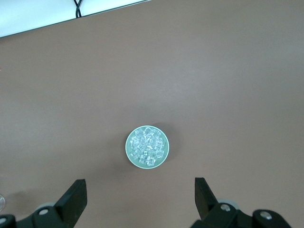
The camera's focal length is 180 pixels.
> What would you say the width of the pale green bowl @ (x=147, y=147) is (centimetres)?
13.7 cm
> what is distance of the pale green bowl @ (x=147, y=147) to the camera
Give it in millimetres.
582 mm
